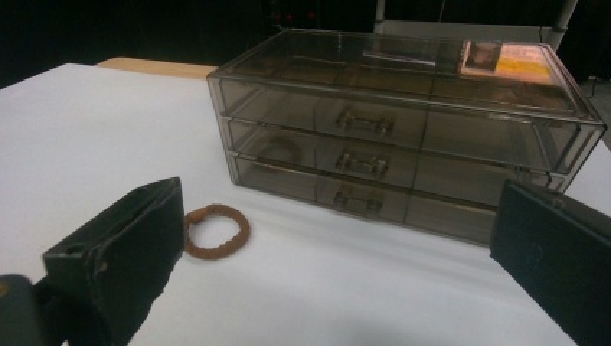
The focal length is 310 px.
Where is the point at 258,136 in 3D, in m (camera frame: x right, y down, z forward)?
(-0.035, -0.028, 0.240)

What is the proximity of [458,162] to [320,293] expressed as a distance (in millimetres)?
120

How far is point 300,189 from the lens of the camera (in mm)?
256

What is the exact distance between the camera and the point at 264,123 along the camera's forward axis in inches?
9.03

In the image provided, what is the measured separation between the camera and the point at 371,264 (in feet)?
0.708

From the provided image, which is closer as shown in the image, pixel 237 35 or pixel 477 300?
pixel 477 300

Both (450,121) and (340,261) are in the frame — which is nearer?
(450,121)

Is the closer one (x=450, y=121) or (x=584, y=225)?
(x=584, y=225)

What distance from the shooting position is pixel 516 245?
0.079 m

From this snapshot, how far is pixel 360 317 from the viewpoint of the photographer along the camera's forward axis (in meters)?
0.188

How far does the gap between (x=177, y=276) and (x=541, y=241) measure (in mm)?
210

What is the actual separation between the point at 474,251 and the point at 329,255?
10.2 centimetres

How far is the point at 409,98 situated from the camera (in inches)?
7.15

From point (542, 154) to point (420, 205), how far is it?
0.254 ft

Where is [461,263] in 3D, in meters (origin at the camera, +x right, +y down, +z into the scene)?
(0.107, 0.062, 0.212)

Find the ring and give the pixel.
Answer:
(218, 232)

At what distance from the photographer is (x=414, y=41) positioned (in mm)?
273

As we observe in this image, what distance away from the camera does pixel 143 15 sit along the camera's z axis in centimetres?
146.1
